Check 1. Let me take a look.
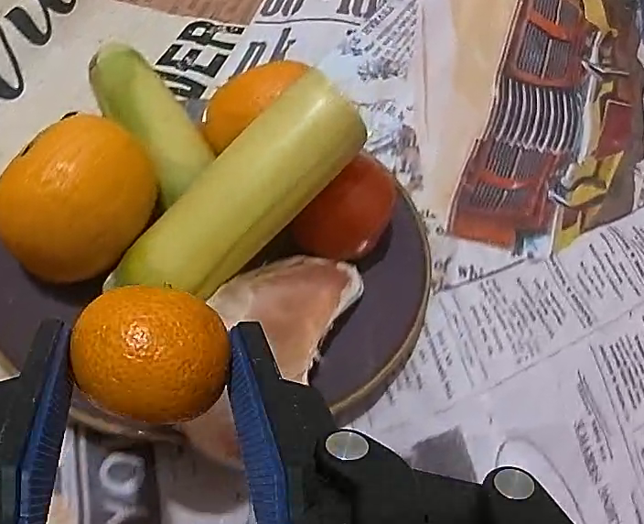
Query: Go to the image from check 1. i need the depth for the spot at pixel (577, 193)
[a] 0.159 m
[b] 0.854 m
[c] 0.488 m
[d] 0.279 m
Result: d
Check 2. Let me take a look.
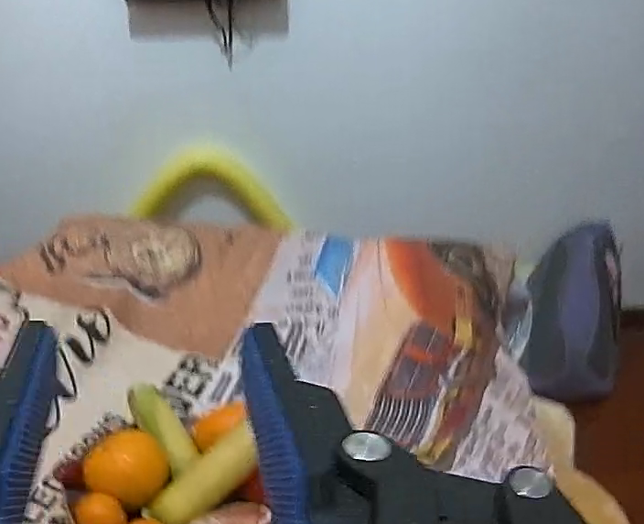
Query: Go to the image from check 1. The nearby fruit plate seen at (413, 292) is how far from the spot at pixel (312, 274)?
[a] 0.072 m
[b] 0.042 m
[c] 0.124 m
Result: b
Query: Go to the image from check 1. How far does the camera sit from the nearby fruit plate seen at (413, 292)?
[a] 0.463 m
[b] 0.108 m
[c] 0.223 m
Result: c
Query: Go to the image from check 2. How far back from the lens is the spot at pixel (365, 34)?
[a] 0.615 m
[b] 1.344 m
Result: b
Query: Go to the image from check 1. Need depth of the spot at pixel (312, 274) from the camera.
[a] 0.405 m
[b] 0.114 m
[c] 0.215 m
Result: c
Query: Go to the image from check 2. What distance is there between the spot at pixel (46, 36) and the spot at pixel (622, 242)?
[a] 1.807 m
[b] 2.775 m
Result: a
